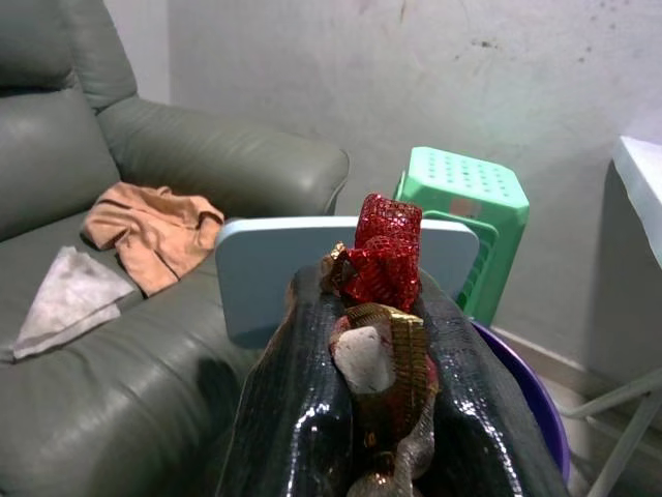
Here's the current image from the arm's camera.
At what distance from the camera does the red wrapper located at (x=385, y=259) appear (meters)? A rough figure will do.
Roughly 0.07 m

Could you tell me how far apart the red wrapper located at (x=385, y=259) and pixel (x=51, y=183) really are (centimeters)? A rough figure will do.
Roughly 95 cm

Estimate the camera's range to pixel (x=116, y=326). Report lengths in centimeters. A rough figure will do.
Roughly 61 cm

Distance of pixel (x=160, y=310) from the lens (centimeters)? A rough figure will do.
Roughly 64 cm

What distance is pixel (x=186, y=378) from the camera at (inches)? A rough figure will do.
Roughly 22 in

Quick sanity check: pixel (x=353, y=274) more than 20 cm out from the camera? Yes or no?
No

